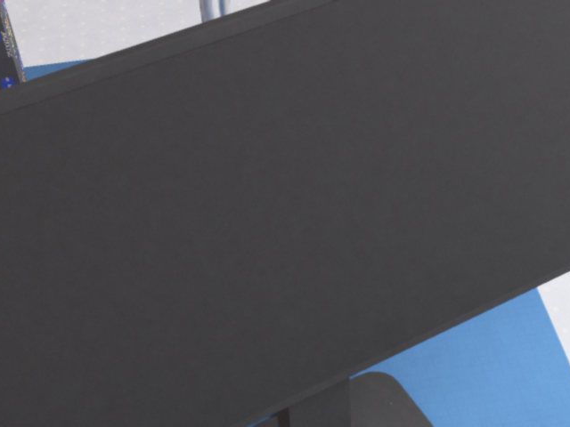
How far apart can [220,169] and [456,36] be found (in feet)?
0.55

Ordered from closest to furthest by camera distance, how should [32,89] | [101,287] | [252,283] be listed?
1. [32,89]
2. [101,287]
3. [252,283]

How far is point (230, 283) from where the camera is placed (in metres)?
0.65

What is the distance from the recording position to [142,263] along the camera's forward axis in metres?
0.60

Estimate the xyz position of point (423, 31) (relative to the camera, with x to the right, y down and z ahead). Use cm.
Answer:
(8.2, -10.8, 60.0)

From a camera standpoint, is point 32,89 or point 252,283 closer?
point 32,89

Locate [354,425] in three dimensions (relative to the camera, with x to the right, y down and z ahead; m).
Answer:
(0.062, 0.191, 0.909)

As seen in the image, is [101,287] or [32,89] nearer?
[32,89]

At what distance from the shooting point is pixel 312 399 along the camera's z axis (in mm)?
794

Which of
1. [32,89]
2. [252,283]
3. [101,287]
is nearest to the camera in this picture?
[32,89]

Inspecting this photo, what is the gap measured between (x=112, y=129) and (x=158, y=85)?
33mm

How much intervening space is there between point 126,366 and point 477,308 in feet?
1.00

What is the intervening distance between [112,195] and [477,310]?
367 mm

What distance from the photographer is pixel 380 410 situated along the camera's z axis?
0.92 m

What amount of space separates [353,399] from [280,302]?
0.27m

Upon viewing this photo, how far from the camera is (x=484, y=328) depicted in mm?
994

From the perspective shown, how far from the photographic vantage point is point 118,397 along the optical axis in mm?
665

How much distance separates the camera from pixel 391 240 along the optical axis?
2.314 feet

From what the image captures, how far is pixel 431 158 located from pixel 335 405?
0.801 feet

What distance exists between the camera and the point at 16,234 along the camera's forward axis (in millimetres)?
545

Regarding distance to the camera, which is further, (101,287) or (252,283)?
(252,283)

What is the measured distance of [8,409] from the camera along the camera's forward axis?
62.2cm

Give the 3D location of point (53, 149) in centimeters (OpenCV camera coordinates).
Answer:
(-11.9, -3.3, 52.4)
